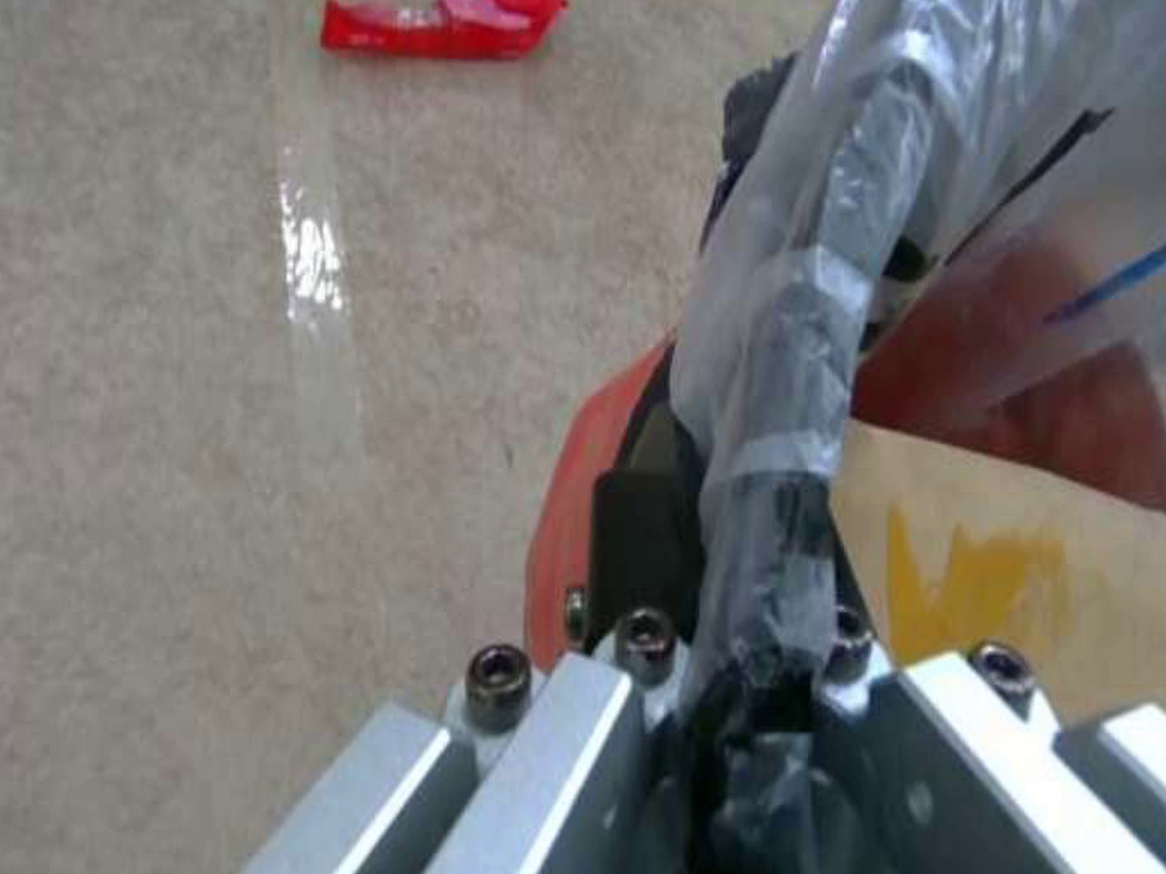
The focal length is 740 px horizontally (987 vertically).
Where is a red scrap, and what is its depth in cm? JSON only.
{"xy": [441, 15], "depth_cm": 65.2}
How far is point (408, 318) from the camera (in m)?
0.55
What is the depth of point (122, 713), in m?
0.39
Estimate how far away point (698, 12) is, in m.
0.87
